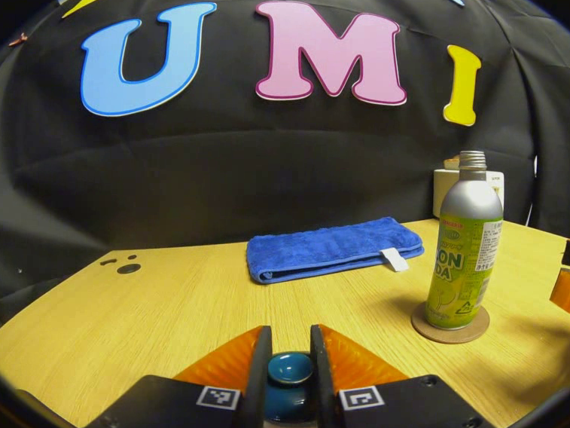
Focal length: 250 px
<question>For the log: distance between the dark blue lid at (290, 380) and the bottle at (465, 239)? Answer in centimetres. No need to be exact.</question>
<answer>Approx. 18 centimetres.</answer>
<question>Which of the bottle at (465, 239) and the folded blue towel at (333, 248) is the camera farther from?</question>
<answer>The folded blue towel.</answer>
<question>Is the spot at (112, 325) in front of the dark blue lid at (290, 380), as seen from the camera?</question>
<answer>No.</answer>
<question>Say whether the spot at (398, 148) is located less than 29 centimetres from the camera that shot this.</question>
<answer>No.</answer>
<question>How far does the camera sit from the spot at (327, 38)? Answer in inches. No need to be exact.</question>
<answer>Approx. 15 inches.</answer>
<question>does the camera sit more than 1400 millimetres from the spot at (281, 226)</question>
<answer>No.</answer>
